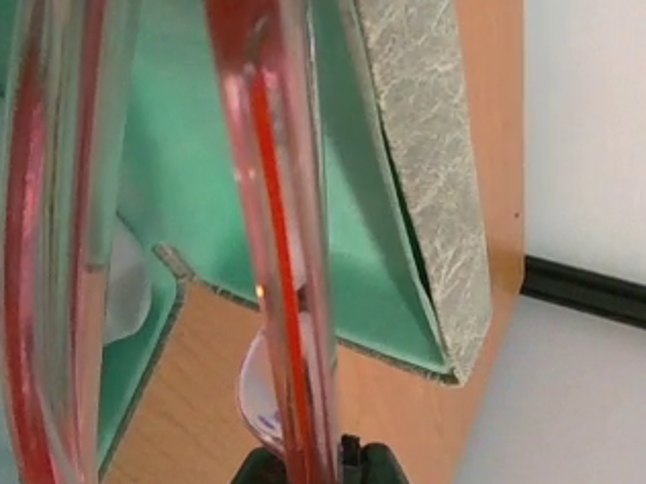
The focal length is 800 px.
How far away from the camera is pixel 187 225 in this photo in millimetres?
152

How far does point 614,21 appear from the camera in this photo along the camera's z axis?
0.503 meters

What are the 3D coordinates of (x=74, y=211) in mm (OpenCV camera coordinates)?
(-34, -4, 108)

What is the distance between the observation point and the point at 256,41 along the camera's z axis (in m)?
0.065

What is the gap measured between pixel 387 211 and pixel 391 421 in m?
0.357

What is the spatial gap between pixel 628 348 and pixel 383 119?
2.359 ft

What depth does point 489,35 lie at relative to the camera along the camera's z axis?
16.47 inches

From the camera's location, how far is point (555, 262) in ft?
2.496

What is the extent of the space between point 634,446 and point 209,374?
55.6 cm

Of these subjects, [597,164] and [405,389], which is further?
[597,164]

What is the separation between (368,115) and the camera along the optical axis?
0.076 metres

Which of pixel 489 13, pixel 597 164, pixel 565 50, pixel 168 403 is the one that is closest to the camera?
pixel 168 403

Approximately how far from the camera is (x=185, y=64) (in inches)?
4.03

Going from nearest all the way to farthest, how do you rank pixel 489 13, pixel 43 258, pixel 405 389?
pixel 43 258 → pixel 489 13 → pixel 405 389

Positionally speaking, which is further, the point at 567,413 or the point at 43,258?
the point at 567,413

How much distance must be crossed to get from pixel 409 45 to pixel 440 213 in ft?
0.102

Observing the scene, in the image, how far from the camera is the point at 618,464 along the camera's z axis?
0.681 meters

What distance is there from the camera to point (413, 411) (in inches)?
18.71

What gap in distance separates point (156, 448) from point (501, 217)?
397 millimetres

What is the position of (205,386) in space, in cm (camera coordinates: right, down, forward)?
(-3.4, 4.2, 23.6)

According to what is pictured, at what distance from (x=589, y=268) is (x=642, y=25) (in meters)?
0.299

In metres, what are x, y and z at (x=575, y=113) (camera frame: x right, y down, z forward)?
(0.184, -0.094, 0.584)

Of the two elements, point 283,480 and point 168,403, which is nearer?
point 283,480
